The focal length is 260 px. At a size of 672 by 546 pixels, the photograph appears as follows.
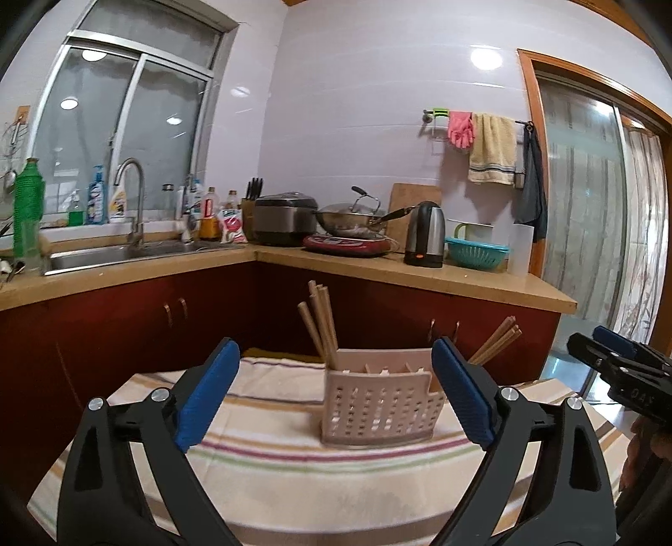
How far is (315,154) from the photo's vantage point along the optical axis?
144.8 centimetres

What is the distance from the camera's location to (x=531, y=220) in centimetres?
90.1

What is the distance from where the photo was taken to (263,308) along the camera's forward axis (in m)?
1.015

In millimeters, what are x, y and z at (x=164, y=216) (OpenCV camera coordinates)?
(-940, -299, 1163)

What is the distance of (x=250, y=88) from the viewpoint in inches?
54.51

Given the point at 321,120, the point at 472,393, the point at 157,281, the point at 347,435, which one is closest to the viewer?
the point at 472,393

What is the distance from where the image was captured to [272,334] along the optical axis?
1.015 metres

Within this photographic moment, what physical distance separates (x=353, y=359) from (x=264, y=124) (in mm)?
1781

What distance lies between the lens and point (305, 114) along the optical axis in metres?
1.438

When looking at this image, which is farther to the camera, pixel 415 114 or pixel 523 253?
pixel 415 114

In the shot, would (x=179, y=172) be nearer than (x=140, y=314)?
No

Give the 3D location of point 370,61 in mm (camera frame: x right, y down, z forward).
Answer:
(207, -1288, 1194)

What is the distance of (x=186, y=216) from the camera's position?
3.614 feet

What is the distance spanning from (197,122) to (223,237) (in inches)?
33.63

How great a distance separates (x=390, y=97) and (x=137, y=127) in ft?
4.718

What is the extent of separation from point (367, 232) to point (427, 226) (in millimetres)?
276

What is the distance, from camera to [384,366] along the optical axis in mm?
363
